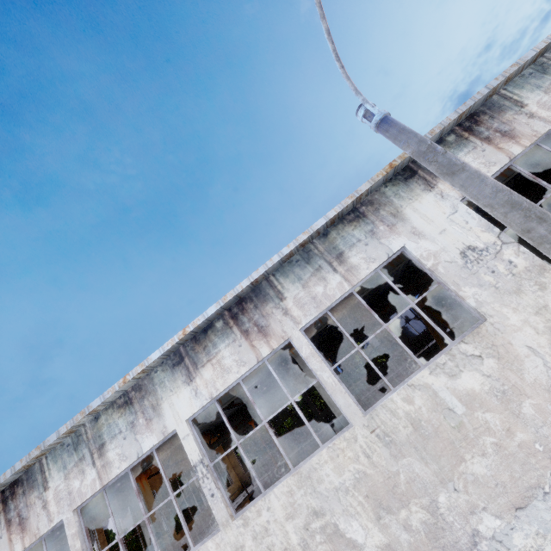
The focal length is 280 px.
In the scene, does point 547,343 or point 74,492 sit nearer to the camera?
point 547,343

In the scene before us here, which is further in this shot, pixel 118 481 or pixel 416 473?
pixel 118 481

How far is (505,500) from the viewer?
5523 mm

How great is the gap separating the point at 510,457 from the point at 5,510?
44.9 ft

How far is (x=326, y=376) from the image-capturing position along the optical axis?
7133 mm

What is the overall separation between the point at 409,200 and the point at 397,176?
0.92m

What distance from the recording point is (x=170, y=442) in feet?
34.7

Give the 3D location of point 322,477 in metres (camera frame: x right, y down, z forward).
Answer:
(1.10, 4.74, 6.46)

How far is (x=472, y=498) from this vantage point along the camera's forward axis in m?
5.67

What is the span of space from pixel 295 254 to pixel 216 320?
3.17m

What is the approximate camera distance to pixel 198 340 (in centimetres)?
841

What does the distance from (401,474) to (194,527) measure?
16932 millimetres

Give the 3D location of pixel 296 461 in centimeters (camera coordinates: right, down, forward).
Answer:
(174, 1529, 2270)

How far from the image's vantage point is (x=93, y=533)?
40.2 ft

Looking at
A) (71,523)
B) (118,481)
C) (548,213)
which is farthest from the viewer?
(118,481)

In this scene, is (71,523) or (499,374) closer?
(499,374)

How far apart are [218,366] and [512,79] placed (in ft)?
40.5

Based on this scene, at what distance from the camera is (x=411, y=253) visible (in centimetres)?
764

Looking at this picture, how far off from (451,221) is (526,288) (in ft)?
7.70

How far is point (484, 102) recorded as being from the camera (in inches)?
329

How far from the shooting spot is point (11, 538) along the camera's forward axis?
315 inches

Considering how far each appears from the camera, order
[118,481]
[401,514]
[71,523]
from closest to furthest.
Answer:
[401,514], [71,523], [118,481]

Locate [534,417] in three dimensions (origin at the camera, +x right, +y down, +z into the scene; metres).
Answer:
(5.45, 3.00, 5.80)
